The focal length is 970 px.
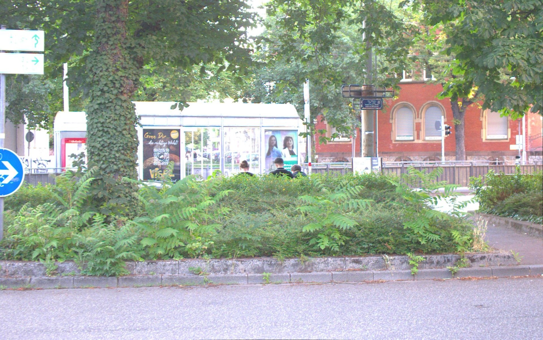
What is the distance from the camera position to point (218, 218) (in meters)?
11.9

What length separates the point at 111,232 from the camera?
11207 millimetres

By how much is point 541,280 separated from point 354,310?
360 centimetres

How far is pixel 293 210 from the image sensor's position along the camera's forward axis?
1378 cm

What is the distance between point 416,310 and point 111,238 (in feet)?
13.0

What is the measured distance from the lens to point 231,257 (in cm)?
1185

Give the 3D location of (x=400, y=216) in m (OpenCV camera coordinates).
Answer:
(1.71, 0.65, 12.72)

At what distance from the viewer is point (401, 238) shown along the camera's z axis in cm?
1205

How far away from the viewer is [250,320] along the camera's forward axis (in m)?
8.83

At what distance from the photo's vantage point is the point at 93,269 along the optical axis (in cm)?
1143

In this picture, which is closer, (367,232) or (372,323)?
(372,323)

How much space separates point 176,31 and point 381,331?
746 cm

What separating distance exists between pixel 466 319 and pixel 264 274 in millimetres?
3345

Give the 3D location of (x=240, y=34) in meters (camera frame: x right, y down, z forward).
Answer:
(-0.48, -2.13, 15.80)

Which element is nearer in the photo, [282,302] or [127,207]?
[282,302]

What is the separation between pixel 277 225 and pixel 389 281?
1.65 metres

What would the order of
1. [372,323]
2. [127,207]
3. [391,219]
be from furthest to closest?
[127,207], [391,219], [372,323]

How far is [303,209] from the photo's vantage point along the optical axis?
45.3 feet

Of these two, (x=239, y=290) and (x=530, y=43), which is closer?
(x=239, y=290)

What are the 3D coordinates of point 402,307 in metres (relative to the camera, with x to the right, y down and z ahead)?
(1.31, 1.39, 9.59)

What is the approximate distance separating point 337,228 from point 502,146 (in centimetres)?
5337

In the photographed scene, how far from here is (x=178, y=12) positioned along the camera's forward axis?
1495 cm

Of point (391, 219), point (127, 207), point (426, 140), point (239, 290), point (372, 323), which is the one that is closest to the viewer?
point (372, 323)
